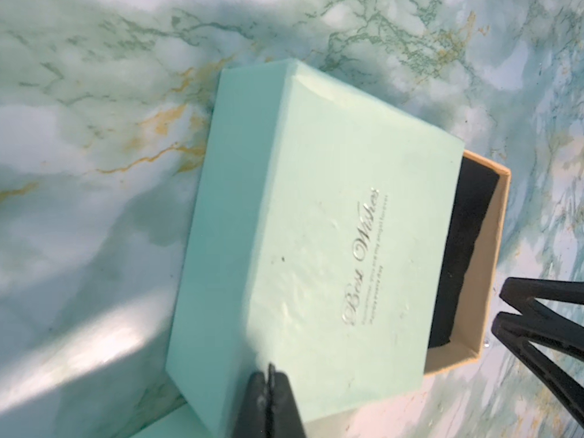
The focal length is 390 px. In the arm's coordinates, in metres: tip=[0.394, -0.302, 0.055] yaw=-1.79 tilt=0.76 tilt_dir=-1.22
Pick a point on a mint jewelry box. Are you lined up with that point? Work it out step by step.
Mint jewelry box: pixel (328, 178)
Where the gripper would land if lowered vertically: (220, 370)
Error right in the picture ≈ 0.028 m
Error up in the picture ≈ 0.049 m
Picture right, in the arm's axes = (cos(yaw), sin(yaw)) = (cos(-1.79), sin(-1.79)) = (-0.217, -0.976)
Picture up, in the arm's axes = (-sin(yaw), cos(yaw)) = (0.976, -0.217)
Move = error right × picture right + error up × picture up = 0.028 × (-0.217, -0.976) + 0.049 × (0.976, -0.217) = (0.042, -0.038) m
Goal = tip + move = (0.394, -0.302) + (0.042, -0.038) = (0.436, -0.340) m
Distance to move = √(0.042² + (-0.038)²) = 0.057 m
Lined up (within 0.02 m)? 0.057 ≥ 0.02, so no
